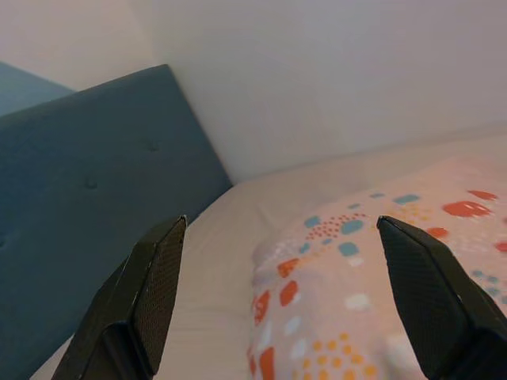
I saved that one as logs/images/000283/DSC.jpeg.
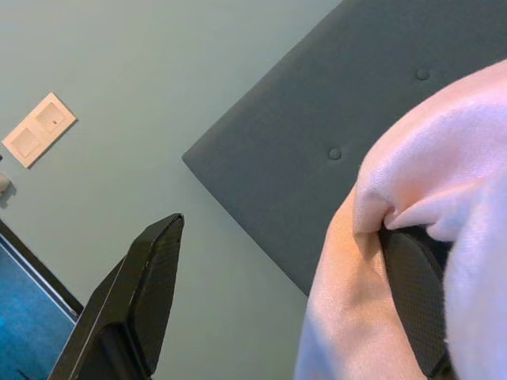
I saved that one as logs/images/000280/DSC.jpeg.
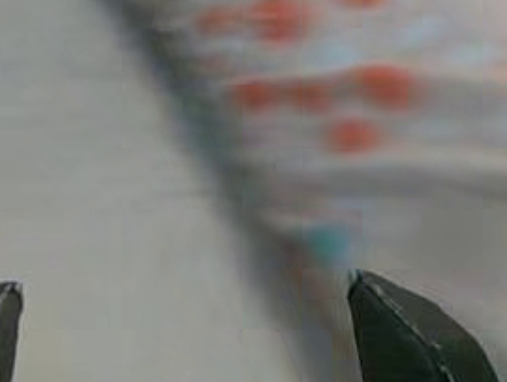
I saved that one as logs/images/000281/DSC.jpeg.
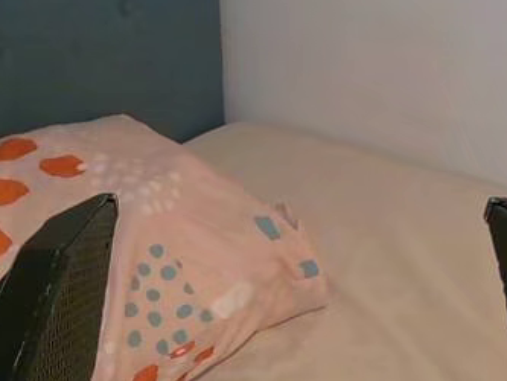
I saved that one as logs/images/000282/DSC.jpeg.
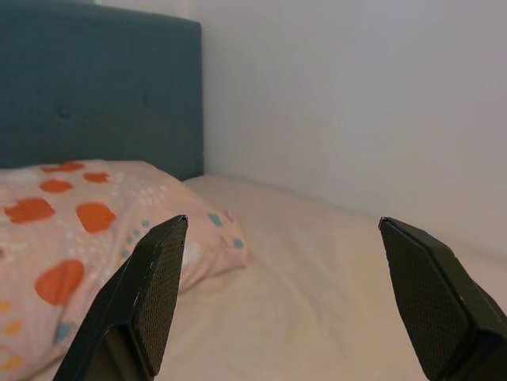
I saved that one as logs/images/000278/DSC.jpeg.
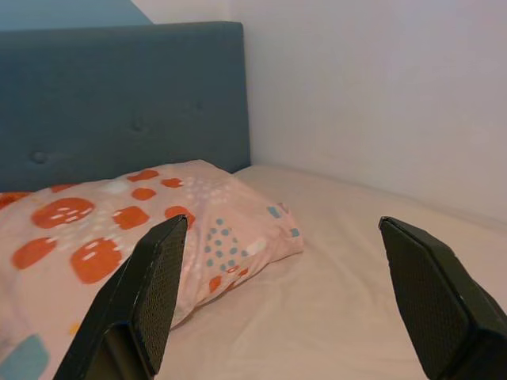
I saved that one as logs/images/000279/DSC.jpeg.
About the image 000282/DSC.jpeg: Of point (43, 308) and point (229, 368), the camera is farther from point (229, 368).
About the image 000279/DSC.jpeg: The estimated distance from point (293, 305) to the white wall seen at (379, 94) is 588 mm.
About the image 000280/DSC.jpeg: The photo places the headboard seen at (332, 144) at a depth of 599 mm.
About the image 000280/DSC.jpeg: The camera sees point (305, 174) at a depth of 600 mm.
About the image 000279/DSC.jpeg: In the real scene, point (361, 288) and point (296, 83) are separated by 619 mm, point to point.
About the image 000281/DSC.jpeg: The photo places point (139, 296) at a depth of 405 mm.
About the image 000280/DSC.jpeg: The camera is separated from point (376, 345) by 88 mm.
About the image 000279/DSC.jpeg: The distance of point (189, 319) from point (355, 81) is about 717 mm.
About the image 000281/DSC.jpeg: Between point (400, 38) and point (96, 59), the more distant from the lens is point (96, 59).
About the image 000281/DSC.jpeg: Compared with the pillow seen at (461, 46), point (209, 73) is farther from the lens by 85 mm.
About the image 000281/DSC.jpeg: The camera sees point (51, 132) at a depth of 485 mm.
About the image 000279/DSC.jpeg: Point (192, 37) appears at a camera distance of 837 mm.
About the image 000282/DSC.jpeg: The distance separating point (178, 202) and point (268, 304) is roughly 144 mm.
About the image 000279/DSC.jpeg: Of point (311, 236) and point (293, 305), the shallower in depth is point (293, 305).
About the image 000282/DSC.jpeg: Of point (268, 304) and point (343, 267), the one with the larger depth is point (343, 267).
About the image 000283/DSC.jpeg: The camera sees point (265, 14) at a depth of 811 mm.
